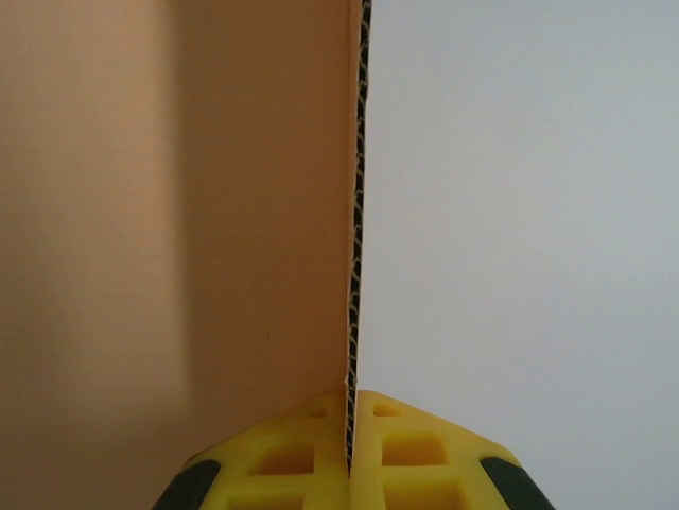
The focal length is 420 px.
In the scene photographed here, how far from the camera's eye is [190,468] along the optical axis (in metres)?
0.06

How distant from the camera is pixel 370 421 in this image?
76mm

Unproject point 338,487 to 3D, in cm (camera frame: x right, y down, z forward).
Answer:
(0.0, 3.3, 5.8)

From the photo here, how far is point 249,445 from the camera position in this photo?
69mm

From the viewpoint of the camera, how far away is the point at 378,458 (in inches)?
2.57

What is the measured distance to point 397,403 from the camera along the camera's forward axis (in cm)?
8.3

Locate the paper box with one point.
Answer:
[212, 213]

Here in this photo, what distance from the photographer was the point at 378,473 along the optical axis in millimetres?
61

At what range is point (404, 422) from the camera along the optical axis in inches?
2.97

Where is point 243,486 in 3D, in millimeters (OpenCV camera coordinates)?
(-14, 33, 59)

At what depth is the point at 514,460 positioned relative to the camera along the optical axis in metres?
0.06
